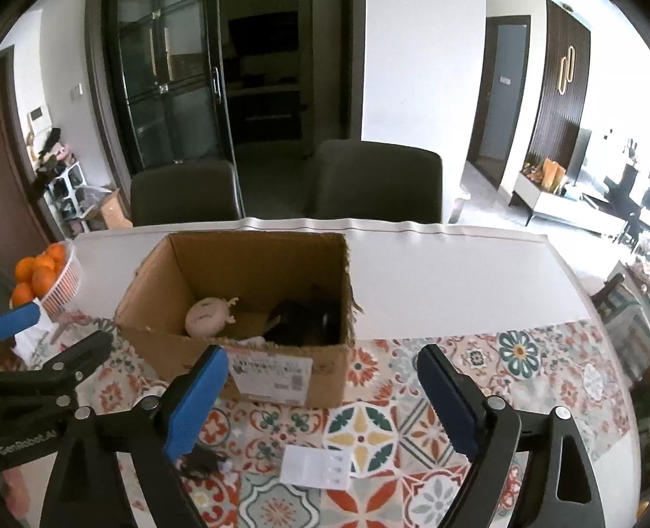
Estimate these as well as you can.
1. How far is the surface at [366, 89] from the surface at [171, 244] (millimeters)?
Roughly 1161 mm
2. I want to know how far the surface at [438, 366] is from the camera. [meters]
Roughly 0.09 m
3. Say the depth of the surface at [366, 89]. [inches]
Roughly 41 in
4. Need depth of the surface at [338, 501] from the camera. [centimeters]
Roughly 21 cm
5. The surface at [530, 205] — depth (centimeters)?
Roughly 185 cm
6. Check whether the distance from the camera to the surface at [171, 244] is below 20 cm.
No
